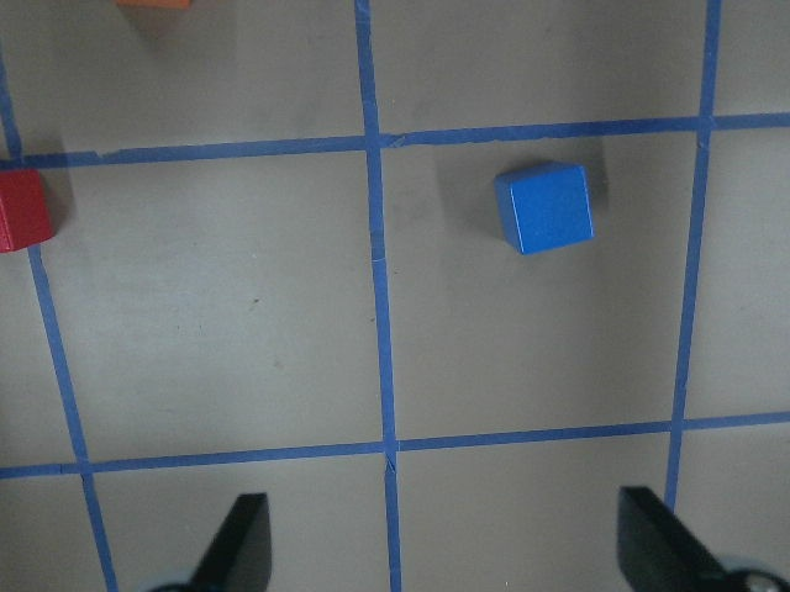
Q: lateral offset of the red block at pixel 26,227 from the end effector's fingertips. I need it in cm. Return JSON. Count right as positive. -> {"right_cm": -25.7}
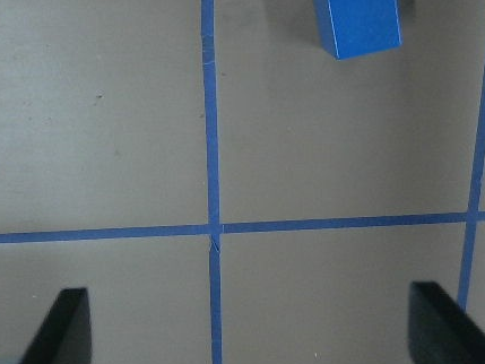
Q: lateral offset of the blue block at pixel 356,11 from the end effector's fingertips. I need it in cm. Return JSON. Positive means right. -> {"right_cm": 9.5}
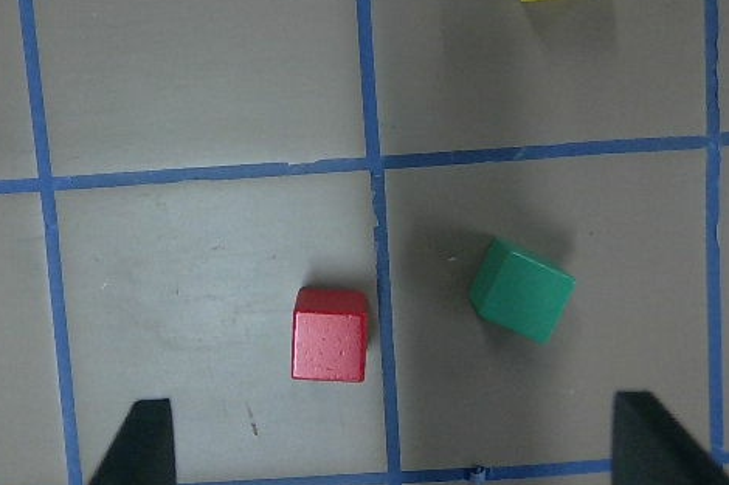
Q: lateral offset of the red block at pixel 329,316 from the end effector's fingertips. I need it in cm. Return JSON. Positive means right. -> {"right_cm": -1.6}
